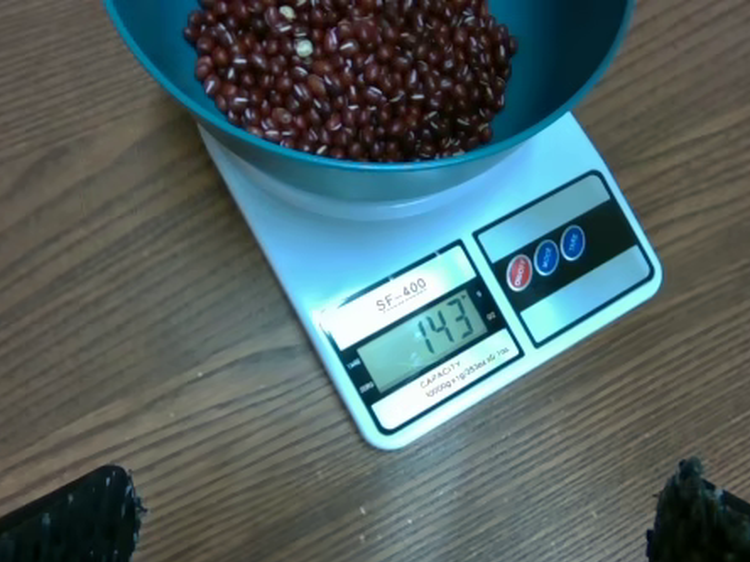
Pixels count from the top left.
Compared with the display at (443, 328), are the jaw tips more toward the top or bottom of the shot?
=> bottom
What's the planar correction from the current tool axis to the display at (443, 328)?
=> 1.5 cm right, 3.5 cm down
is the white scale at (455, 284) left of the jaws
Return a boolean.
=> false
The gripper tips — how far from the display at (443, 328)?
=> 13.3 cm
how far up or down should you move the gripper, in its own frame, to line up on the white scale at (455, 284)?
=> 2.0 cm down
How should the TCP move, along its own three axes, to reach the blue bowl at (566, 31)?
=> 6.0 cm right, 7.5 cm up, 15.8 cm forward
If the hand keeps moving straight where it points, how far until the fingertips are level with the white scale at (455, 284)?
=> 13.8 cm
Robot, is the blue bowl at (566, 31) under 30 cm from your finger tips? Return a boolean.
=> true
